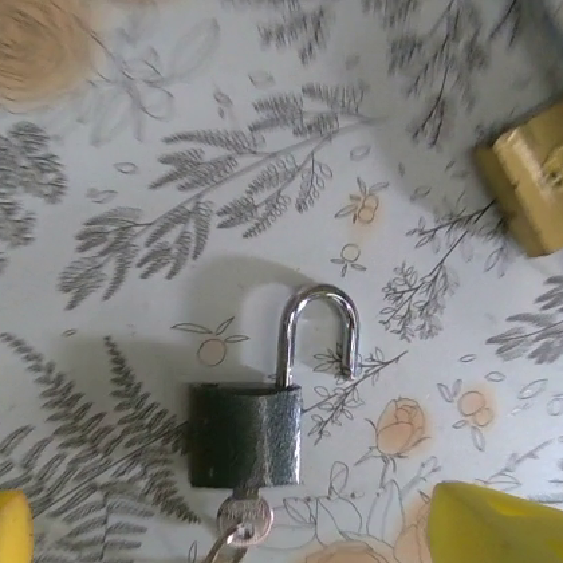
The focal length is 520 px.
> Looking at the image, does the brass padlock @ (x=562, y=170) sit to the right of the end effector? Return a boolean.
True
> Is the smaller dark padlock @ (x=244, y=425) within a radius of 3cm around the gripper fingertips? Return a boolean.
False
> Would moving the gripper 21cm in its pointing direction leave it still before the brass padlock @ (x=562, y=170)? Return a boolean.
False
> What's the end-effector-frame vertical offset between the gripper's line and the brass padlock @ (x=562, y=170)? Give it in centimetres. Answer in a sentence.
Moving 4.6cm up aligns it.
